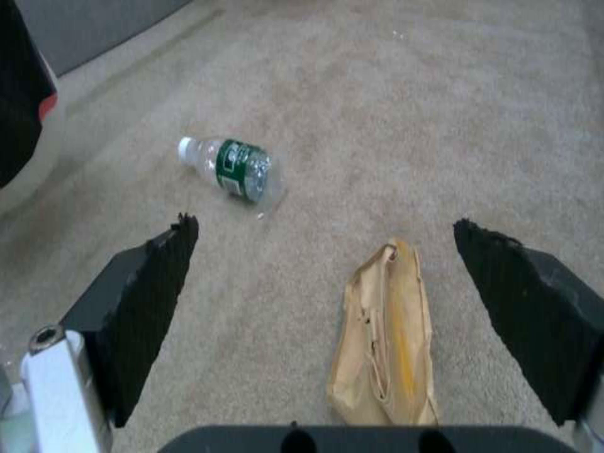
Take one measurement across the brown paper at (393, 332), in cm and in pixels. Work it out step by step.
Real size ≈ 8.5 cm
Edges: (341, 336), (431, 330)
Apparent size = sqrt((431 - 341)^2 + (336 - 330)^2) = 90 px
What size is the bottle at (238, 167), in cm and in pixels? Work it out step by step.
Real size ≈ 17.3 cm
Edges: (180, 140), (282, 187)
Apparent size = sqrt((282 - 180)^2 + (187 - 140)^2) = 112 px
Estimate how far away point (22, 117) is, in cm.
29.1
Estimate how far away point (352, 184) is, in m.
0.477
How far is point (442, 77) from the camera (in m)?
0.654
